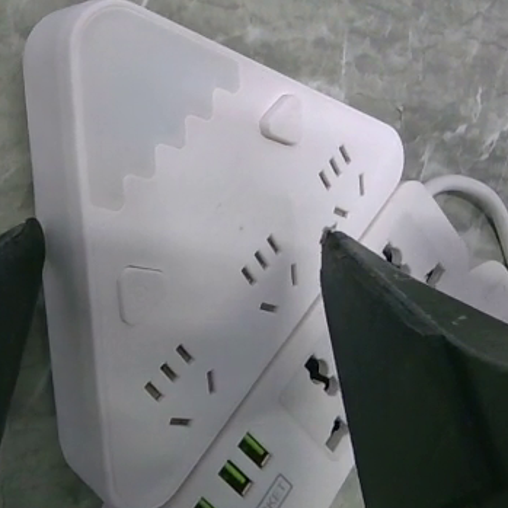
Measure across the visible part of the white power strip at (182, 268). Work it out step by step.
Actual span ≈ 9.1 cm
Opposite edges: (32, 161), (284, 341)
Apparent span = √((284 - 32)² + (341 - 161)²) = 310 px
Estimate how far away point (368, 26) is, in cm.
24.8
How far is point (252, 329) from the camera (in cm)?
16.6
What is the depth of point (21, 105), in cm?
17.4
